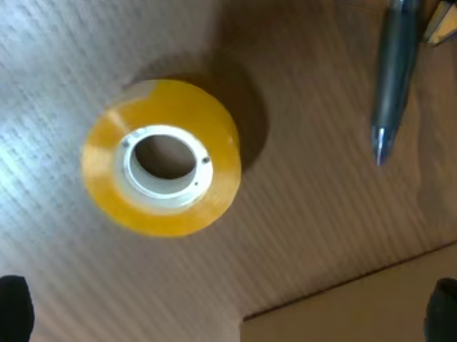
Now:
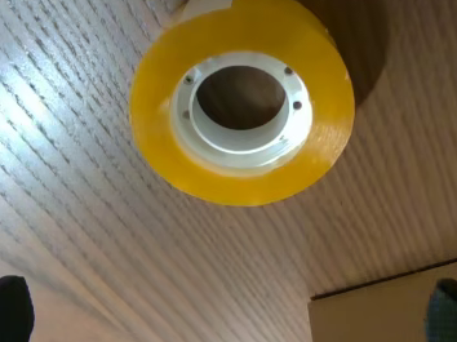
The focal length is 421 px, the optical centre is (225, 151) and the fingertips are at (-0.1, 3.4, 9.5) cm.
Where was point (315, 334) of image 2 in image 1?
out of view
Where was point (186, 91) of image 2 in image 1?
[123, 152]
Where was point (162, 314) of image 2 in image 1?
[118, 340]
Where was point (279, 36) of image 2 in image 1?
[185, 115]
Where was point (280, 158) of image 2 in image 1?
[194, 199]
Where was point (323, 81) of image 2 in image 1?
[217, 145]
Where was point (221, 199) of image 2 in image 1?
[153, 232]
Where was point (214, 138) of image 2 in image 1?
[147, 186]
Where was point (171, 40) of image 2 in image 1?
[111, 117]
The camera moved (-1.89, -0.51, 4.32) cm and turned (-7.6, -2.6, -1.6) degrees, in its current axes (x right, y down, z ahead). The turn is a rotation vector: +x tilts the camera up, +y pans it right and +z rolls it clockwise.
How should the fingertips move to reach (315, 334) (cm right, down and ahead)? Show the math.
Same point in image 1: out of view, so can't triangulate
Depth ≈ 15.9 cm
Right of the camera = (x − centre x) × depth / focal length = (315 − 225) × 15.9 / 421 = 3.4 cm
Down from the camera = (y − centre y) × depth / focal length = (334 − 151) × 15.9 / 421 = 6.9 cm
From the fingertips = (right, down, depth) − fingertips = (3.4, 6.9, 15.9) − (-0.1, 3.4, 9.5) = (3.5, 3.5, 6.4) cm
Would closing now pinch that exact spot? no
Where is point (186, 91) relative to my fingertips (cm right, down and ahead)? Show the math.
Same point in image 1: (123, 152)
Lens distortion: small
With the camera's turn undone = (123, 152) rotated by (7.6, 2.6, 1.6) degrees = (143, 94)
Shift in x = 143 − 186 = -43 px
Pixels from centre = 143 − 225 = -82 px
Depth = (focal length × move right − pixels from centre × move ahead) / shift = (421 × (-1.89) − (-82) × 4.32) / (-43) = (-795.69 − (-354.24)) / (-43) = -441.45 / (-43) = 10.3 cm
Right of the camera = (x − centre x) × depth / focal length = (186 − 225) × 10.3 / 421 = -1.0 cm
Down from the camera = (y − centre y) × depth / focal length = (91 − 151) × 10.3 / 421 = -1.5 cm
From the fingertips = (right, down, depth) − fingertips = (-1.0, -1.5, 10.3) − (-0.1, 3.4, 9.5) = (-0.9, -4.9, 0.8) cm
Would closing now pinch that exact spot? no
